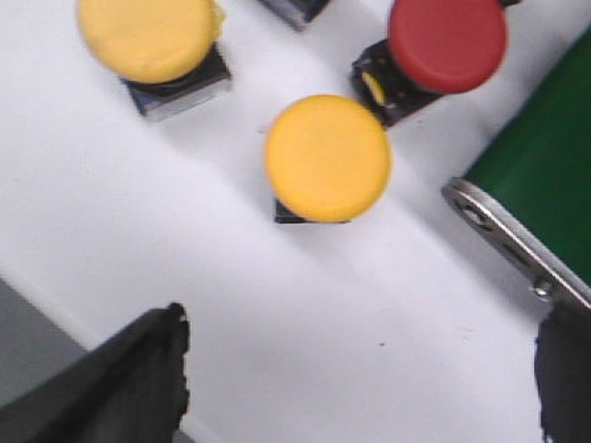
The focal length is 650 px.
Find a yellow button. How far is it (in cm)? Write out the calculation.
Location: (329, 160)
Edges: (328, 95), (328, 221)
Size in the image = 221 − 95 = 126 px
True size ≈ 3.8 cm
Depth = focal length × true size ÷ size in the image = 650 × 3.8 ÷ 126 = 19.6 cm
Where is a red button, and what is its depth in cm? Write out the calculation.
Location: (447, 31)
Edges: (388, 32), (507, 32)
Size in the image = 507 − 388 = 119 px
True size ≈ 3.8 cm
Depth = focal length × true size ÷ size in the image = 650 × 3.8 ÷ 119 = 20.8 cm
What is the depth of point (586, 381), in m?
0.101
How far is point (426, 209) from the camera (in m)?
0.273
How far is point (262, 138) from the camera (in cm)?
26.4
